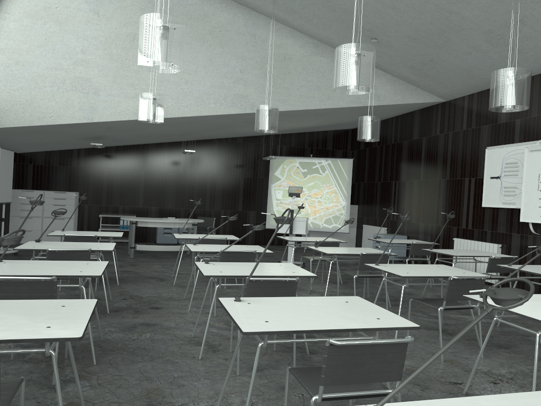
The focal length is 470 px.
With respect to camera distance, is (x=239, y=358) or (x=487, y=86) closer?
(x=239, y=358)

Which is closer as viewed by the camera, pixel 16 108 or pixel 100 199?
pixel 16 108

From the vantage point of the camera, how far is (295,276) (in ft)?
12.0

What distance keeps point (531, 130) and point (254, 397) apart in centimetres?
607

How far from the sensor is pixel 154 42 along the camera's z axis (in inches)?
141

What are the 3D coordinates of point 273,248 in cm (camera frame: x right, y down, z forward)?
(8, 113, 1157)

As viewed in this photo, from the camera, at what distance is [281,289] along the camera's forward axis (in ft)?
11.0

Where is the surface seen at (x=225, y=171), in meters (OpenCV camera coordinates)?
(-1.13, -0.81, 11.87)

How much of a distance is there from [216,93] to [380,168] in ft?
16.5

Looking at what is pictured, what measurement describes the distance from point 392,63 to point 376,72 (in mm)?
436

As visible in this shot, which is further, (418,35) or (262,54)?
(262,54)

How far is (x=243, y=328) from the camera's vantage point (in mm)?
2143

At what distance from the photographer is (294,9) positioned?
24.6ft

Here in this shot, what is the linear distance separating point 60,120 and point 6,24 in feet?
5.18

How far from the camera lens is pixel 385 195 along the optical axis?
10900 mm

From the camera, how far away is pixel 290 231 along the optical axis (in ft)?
26.6

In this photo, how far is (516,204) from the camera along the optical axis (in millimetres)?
7062

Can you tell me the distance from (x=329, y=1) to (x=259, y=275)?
493cm

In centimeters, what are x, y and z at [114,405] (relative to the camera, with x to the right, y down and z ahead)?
(-92, 119, 276)

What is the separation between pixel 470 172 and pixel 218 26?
4.98 m

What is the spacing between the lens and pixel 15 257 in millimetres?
8113

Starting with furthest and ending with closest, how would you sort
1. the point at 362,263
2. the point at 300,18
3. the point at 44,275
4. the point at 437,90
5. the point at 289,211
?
the point at 437,90 → the point at 300,18 → the point at 362,263 → the point at 44,275 → the point at 289,211

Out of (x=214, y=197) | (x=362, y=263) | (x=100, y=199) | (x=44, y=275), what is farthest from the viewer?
(x=214, y=197)
